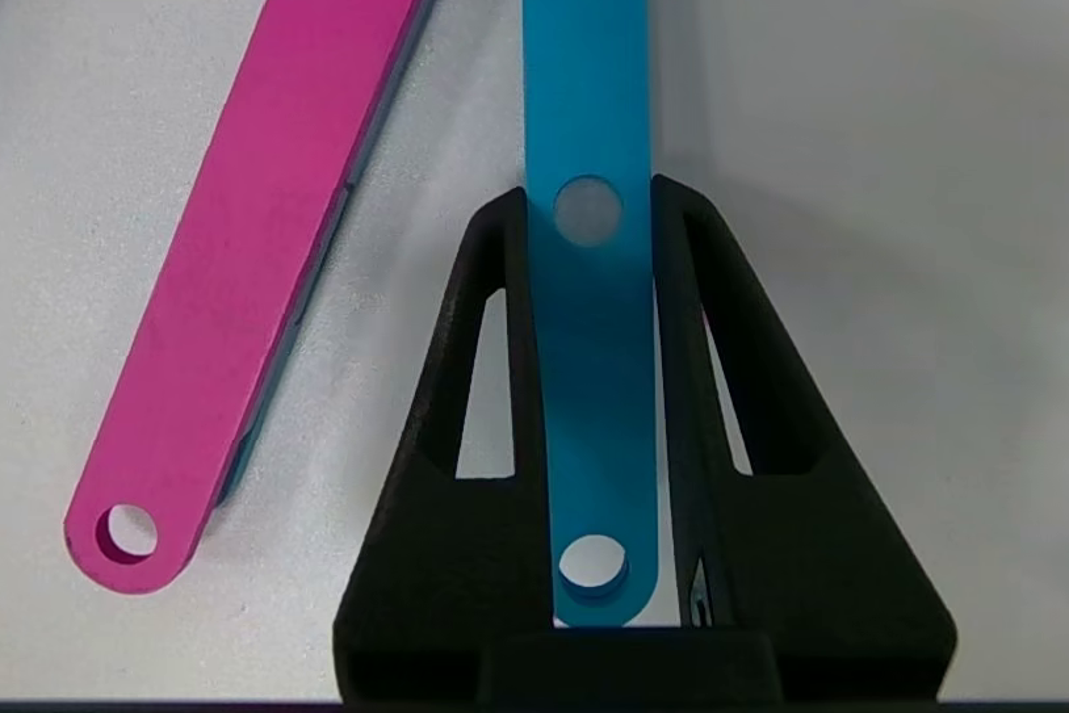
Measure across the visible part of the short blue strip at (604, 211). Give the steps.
Physical span: about 1.7 cm
Edges: (530, 215), (651, 210)
Apparent span = sqrt((651 - 530)^2 + (215 - 210)^2) = 121 px
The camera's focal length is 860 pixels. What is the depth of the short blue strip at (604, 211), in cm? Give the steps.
Distance = focal length * physical span / apparent span = 860 * 1.7 / 121 = 12.1 cm
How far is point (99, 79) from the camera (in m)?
0.134
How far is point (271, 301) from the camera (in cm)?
12.3
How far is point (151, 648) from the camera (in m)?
0.141
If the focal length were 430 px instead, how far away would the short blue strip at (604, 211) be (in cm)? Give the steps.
Distance = focal length * physical span / apparent span = 430 * 1.7 / 121 = 6.0 cm
